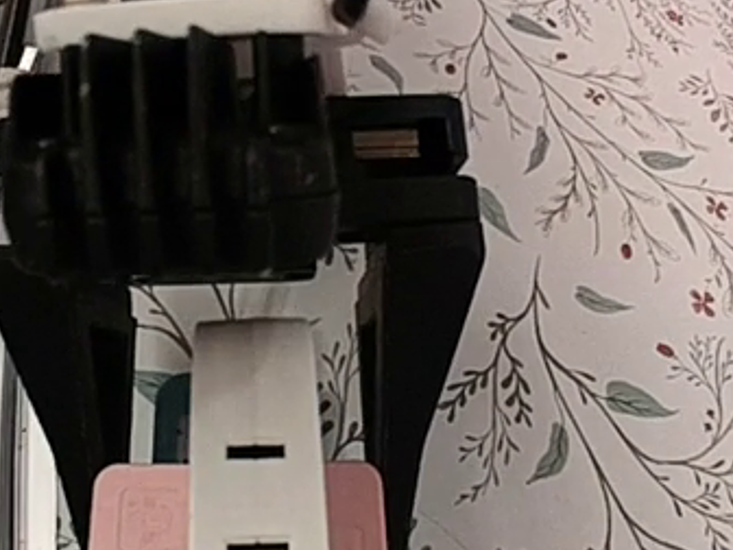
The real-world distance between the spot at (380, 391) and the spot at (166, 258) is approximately 3 inches.
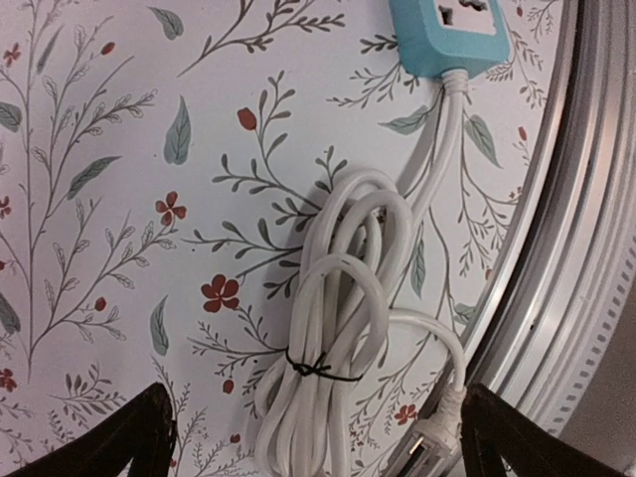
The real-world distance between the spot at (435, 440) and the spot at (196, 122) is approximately 9 inches.
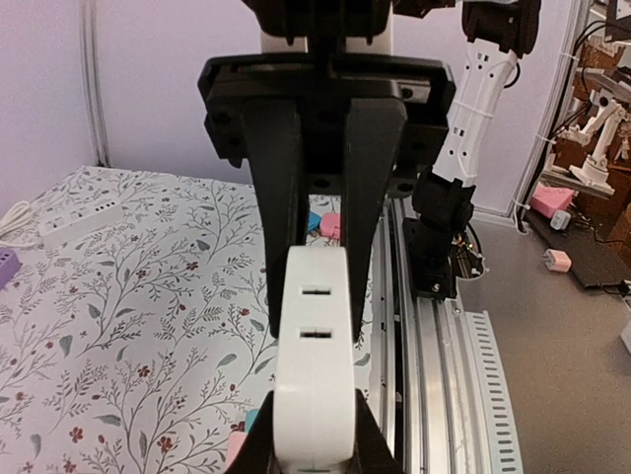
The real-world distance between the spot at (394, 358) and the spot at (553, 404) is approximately 9 inches.
